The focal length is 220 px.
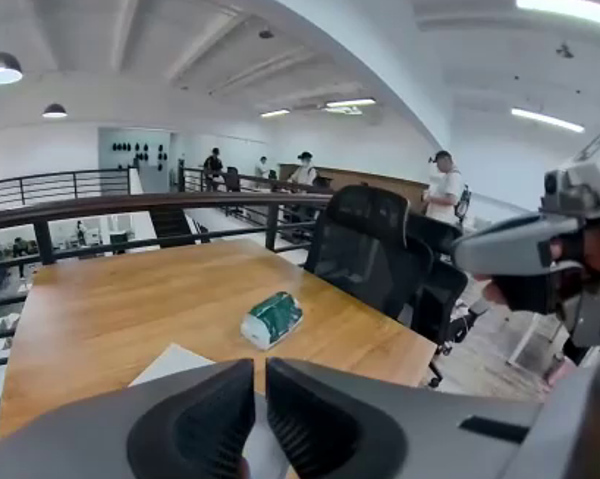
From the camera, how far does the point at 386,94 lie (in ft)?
7.384

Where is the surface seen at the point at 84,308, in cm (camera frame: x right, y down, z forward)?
(-57.4, 18.1, 40.9)

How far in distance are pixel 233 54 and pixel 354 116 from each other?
10.647ft

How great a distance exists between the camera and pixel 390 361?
51.0cm

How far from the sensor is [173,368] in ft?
0.942

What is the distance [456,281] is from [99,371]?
4.261ft

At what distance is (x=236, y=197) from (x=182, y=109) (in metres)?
5.525

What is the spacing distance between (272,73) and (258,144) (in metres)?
2.335

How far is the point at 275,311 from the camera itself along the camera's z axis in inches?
19.92

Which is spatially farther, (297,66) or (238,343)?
(297,66)

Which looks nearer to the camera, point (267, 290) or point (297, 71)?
point (267, 290)

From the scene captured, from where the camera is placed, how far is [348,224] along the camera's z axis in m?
0.873

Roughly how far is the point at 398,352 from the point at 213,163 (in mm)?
5834

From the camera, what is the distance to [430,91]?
10.322 ft

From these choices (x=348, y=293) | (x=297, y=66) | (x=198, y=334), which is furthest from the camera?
(x=297, y=66)

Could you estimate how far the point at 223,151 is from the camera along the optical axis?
19.652 feet

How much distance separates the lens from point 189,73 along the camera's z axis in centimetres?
417.3

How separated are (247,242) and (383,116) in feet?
18.460

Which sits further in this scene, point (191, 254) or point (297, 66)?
point (297, 66)

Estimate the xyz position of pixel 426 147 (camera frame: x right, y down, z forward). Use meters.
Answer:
(3.050, -2.207, 4.951)

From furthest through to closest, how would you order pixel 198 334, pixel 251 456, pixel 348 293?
pixel 348 293
pixel 198 334
pixel 251 456

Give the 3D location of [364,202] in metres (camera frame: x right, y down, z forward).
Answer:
(0.241, -0.137, 0.828)

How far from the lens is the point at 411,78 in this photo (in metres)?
2.504
